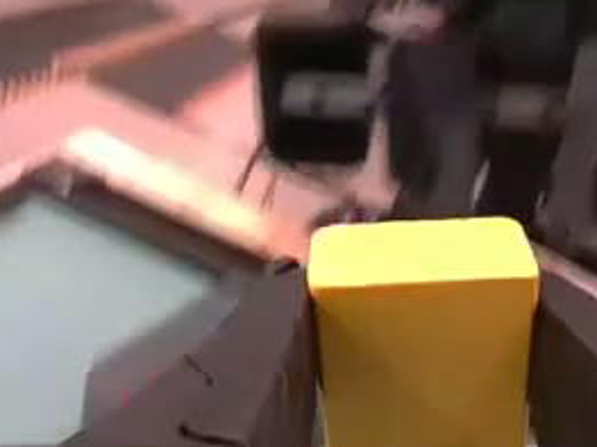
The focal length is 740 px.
Question: does the camera sit more than 20 centimeters from the yellow block at column 421, row 350
[A] Yes
[B] No
Answer: B

Question: pixel column 589, row 57 further than 30 centimeters from cam
[A] Yes
[B] No
Answer: B

Question: Give the 3D distance separating pixel column 589, row 57 and the yellow block at column 421, row 350.
[A] 52 centimeters
[B] 96 centimeters
[C] 15 centimeters
[D] 28 centimeters
Answer: C

Question: What's the 3D distance pixel column 300, row 271 to pixel column 28, row 96?
[A] 297 centimeters
[B] 170 centimeters
Answer: A

Question: Say the depth of pixel column 300, row 271.
[A] 10 centimeters
[B] 16 centimeters
[C] 25 centimeters
Answer: A

